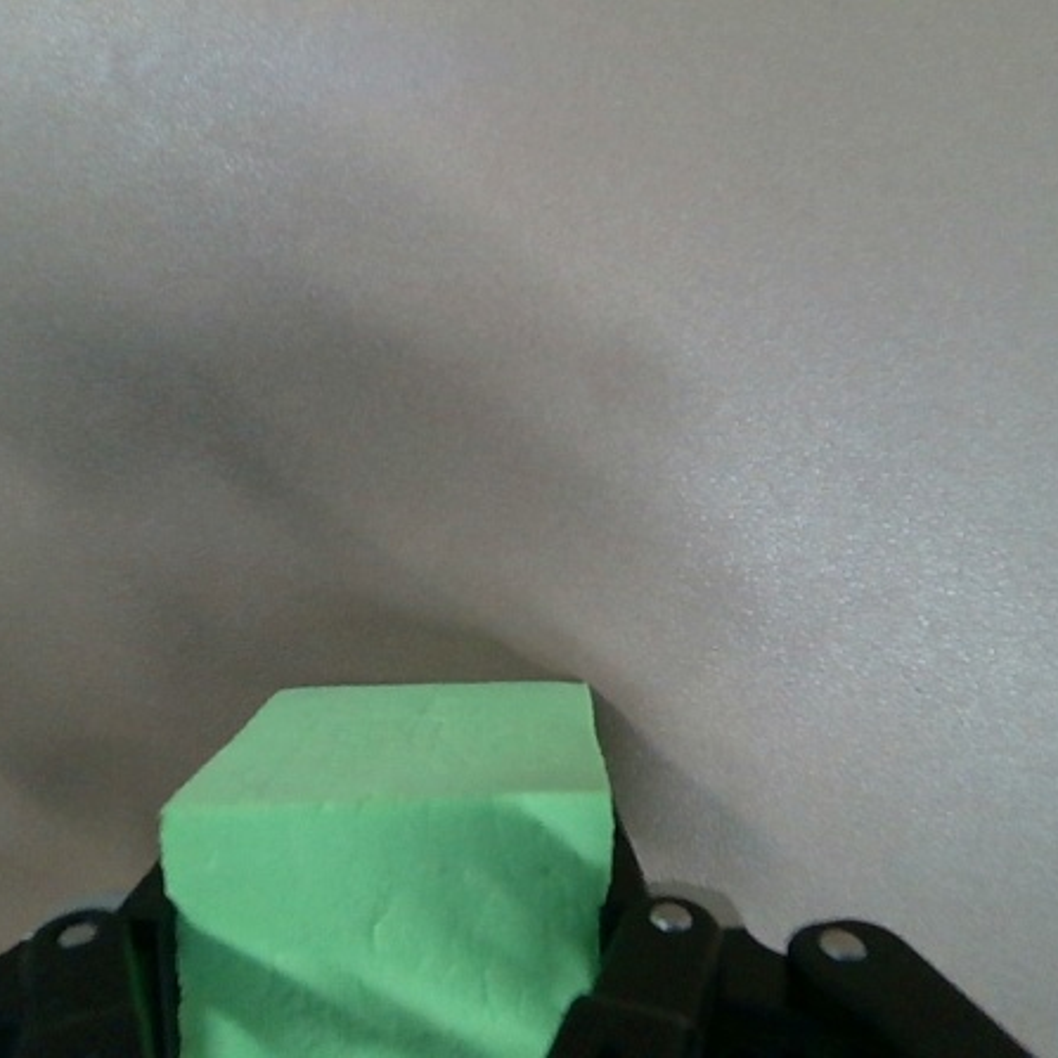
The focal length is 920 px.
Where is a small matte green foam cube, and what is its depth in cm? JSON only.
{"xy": [386, 857], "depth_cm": 11.8}
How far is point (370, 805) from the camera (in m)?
0.118
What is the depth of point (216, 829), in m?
0.119
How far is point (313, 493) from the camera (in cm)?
17.3
